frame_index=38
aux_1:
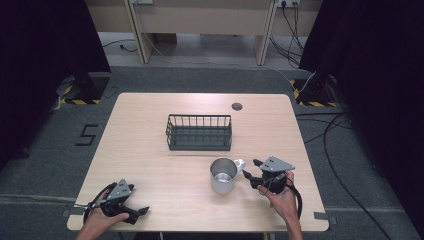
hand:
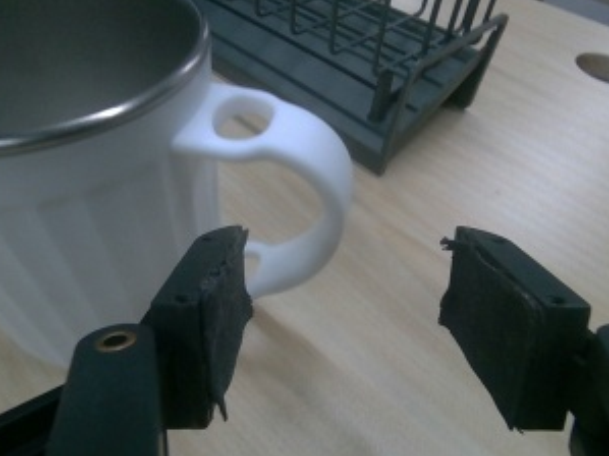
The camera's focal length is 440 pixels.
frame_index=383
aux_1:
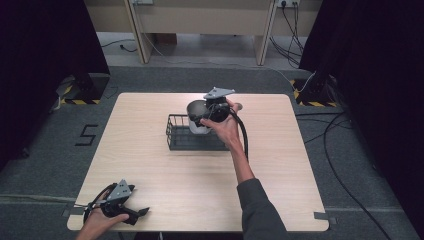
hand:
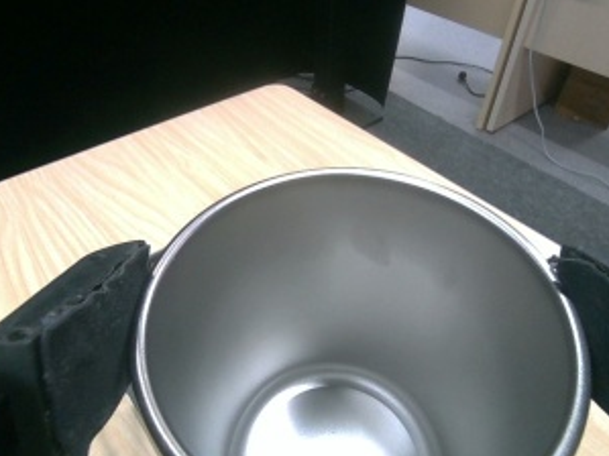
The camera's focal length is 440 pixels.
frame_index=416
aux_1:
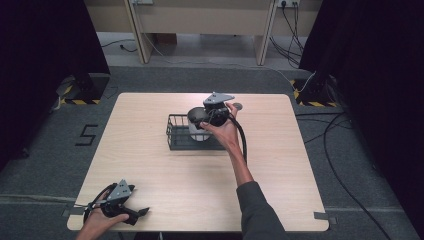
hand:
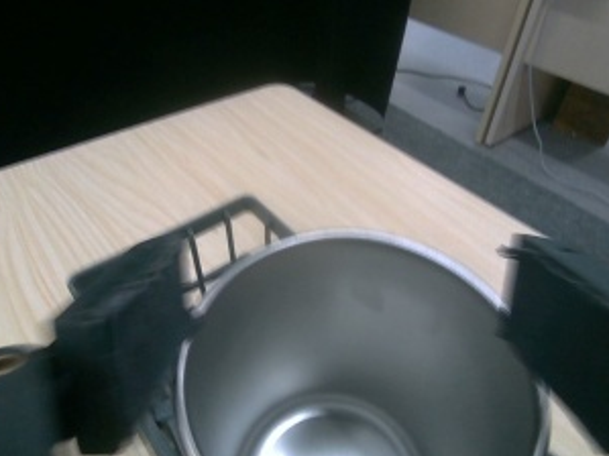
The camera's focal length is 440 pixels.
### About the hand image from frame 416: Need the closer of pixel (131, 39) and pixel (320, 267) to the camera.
pixel (320, 267)

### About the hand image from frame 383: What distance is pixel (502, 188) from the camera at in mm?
1448 mm

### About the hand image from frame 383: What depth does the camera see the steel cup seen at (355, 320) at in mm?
129 mm

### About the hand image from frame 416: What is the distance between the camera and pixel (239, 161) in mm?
423 mm

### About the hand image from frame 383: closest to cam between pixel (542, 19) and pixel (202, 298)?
pixel (202, 298)

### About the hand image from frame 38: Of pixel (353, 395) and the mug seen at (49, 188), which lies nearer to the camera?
the mug seen at (49, 188)

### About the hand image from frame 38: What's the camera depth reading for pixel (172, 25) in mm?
114 mm

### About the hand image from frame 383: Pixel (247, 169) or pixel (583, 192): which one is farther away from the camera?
pixel (583, 192)

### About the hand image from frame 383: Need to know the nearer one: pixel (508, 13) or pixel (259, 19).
pixel (259, 19)

